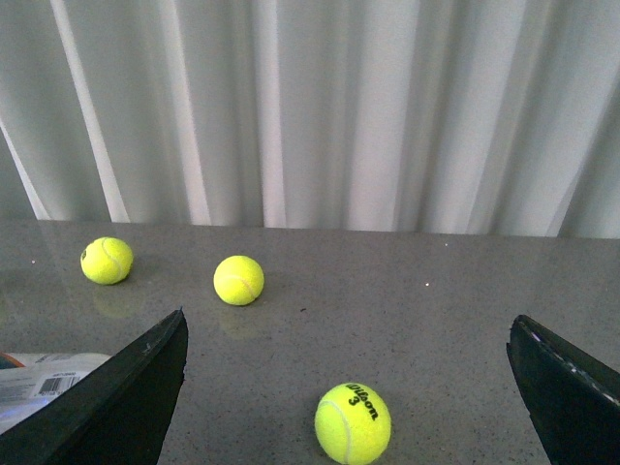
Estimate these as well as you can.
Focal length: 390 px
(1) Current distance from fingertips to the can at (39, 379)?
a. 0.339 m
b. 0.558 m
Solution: a. 0.339 m
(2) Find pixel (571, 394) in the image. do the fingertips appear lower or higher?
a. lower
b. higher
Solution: b. higher
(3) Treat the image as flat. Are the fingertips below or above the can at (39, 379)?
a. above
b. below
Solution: a. above
